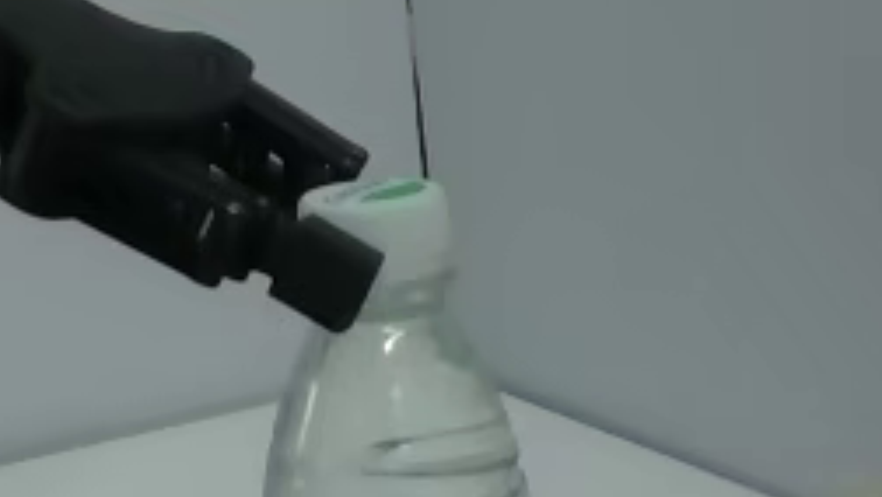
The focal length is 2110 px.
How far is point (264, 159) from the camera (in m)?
0.47
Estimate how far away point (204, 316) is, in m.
0.94
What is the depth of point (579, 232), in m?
0.86
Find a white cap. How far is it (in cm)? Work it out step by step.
Location: (400, 215)
Opposite edges: (372, 184), (386, 288)
Size in the image = √((386 − 372)² + (288 − 184)²) = 105 px
True size ≈ 2.2 cm
Depth = focal length × true size / size in the image = 2110 × 2.2 / 105 = 44.2 cm
